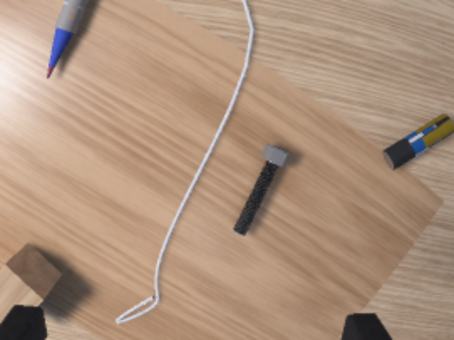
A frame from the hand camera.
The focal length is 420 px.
Which way should you move, and how far in each direction, so you point directly at the battery located at x=417, y=141 (centimeters)? Round it.
right 17; up 2
Which direction and how far sideways to align the fingertips with the bolt located at x=262, y=186 (centimeters)? Round it.
right 5
Do we move right or left to line up with the marker located at x=74, y=7?
left
Going 10 cm along the direction the fingers point: short of the bolt located at x=262, y=186 still? Yes or no?
Yes.
Test item: indicate whether the block located at x=19, y=283 is located left or right of the gripper.
left
Give the along-axis distance from the fingertip plane to the marker located at x=74, y=7. In centimeters, please. Round it. Leave out the unit.
22
